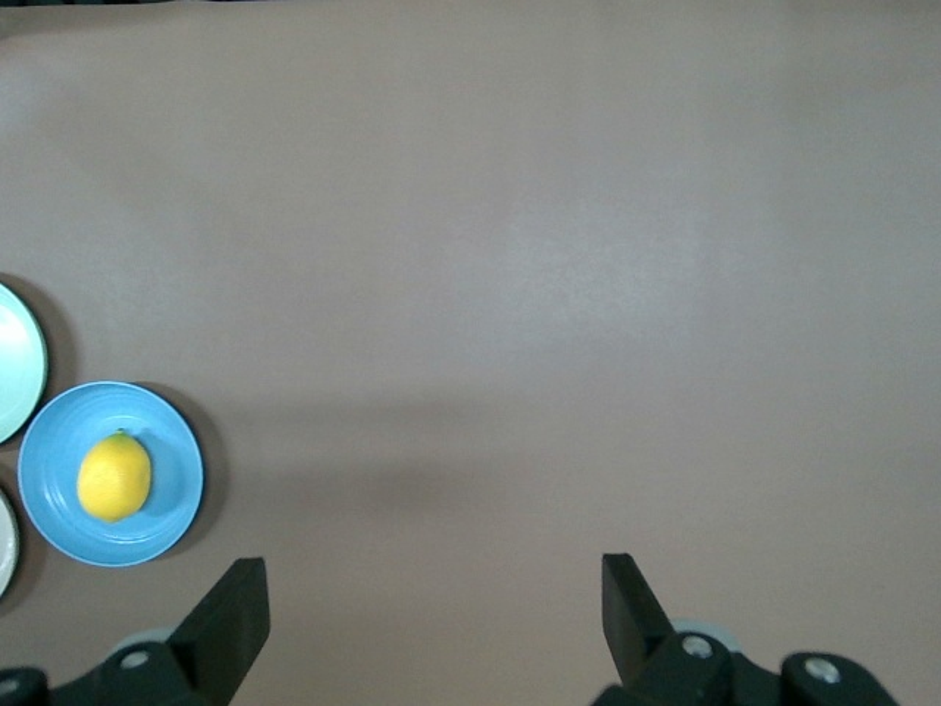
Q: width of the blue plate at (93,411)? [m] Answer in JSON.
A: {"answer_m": 0.195}
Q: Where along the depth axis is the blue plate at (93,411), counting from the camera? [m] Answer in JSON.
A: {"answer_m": 0.613}
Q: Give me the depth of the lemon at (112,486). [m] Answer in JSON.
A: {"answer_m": 0.561}
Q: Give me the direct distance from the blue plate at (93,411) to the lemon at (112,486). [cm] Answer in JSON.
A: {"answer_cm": 10.2}
